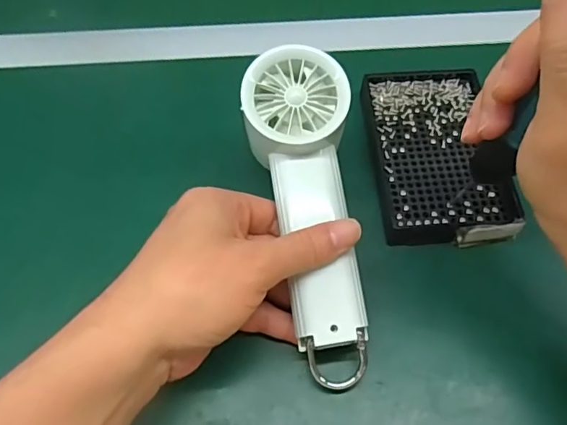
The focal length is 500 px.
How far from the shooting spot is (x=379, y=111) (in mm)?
372

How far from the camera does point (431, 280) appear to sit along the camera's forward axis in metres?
0.33

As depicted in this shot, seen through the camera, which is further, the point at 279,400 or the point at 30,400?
the point at 279,400

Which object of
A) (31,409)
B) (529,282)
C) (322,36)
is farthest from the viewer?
(322,36)

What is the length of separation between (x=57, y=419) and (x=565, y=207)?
0.762 ft

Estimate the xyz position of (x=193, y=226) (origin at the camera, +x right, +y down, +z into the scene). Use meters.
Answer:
(-0.044, 0.007, 0.252)

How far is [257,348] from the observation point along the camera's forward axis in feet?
0.99

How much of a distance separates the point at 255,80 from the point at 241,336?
0.15 meters

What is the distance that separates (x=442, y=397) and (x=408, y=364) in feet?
0.09

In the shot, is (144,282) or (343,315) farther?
(343,315)

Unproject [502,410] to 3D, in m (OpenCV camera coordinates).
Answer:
(0.127, 0.115, 0.284)

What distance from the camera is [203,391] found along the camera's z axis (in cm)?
29.2

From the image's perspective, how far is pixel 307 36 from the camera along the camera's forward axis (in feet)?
1.45

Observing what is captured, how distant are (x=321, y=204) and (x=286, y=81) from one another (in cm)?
7.6

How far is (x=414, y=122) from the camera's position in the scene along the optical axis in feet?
1.21

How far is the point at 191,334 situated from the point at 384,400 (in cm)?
12.6

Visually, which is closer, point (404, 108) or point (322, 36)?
point (404, 108)

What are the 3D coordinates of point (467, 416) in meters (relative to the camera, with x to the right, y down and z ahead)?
(0.106, 0.118, 0.283)

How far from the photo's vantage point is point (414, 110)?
0.37m

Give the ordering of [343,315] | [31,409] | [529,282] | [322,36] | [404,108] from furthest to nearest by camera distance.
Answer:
[322,36] → [404,108] → [529,282] → [343,315] → [31,409]

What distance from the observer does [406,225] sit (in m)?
0.33

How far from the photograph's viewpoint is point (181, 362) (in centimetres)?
25.5

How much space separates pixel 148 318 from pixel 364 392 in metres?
0.14
